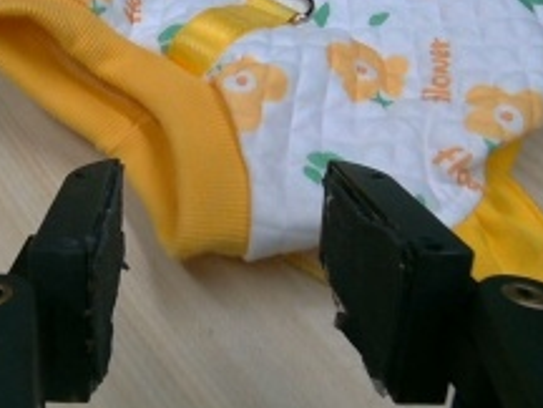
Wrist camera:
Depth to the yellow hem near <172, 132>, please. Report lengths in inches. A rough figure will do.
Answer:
approximately 7 in
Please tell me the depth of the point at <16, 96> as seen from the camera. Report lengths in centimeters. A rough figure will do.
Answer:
approximately 20 cm
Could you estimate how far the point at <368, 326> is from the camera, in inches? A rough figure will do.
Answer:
approximately 3 in
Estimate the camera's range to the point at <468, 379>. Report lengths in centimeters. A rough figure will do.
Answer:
approximately 7 cm
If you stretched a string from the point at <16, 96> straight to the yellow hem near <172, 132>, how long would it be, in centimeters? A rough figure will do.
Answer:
approximately 8 cm
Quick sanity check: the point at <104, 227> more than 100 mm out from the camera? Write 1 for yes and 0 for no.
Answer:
0
